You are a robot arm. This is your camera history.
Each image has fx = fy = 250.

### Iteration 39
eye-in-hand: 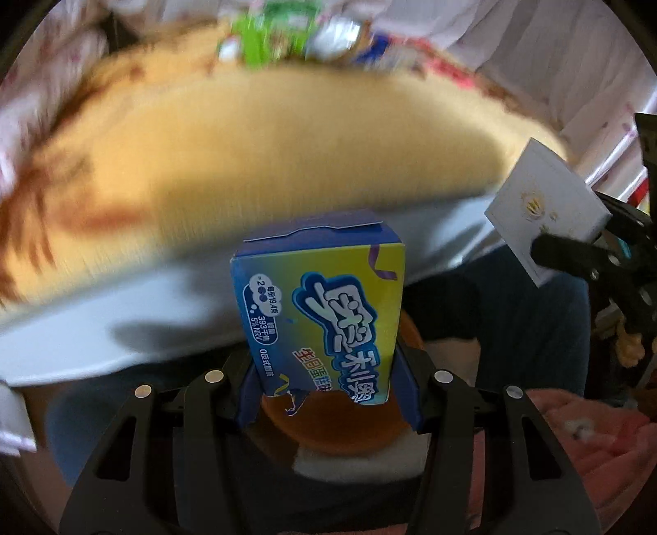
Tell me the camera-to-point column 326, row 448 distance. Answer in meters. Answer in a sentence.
The z-distance from the camera to point column 326, row 448 is 0.255 m.

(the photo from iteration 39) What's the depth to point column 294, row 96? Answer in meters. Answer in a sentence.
The estimated depth of point column 294, row 96 from the camera is 0.158 m.


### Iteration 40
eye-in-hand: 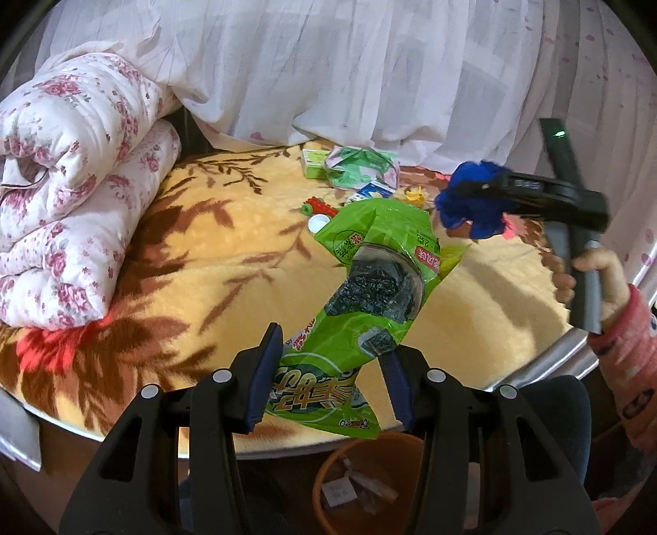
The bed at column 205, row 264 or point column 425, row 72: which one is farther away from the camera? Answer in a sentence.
Of the bed at column 205, row 264 and point column 425, row 72, the camera is farther from point column 425, row 72.

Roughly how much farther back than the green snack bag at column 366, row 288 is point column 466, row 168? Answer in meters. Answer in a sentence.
Compared with the green snack bag at column 366, row 288, point column 466, row 168 is farther from the lens by 0.161 m.

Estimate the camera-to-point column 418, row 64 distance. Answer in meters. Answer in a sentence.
In camera coordinates, point column 418, row 64 has a depth of 0.483 m.

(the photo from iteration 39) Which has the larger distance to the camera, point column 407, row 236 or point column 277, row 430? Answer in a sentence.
Ranking point column 407, row 236 and point column 277, row 430 by depth, the farther comes out as point column 407, row 236.

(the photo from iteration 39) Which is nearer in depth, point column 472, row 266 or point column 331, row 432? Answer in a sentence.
Of point column 472, row 266 and point column 331, row 432, the lower depth value goes to point column 331, row 432.

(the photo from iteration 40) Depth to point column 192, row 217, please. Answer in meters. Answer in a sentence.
Relative to the camera, point column 192, row 217 sits at a depth of 0.358 m.

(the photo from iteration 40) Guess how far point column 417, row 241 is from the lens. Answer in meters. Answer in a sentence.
The depth of point column 417, row 241 is 0.095 m.

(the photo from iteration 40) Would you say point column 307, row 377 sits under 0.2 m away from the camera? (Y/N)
Y.

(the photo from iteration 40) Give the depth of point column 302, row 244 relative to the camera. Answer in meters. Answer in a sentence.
The distance from the camera to point column 302, row 244 is 0.354 m.

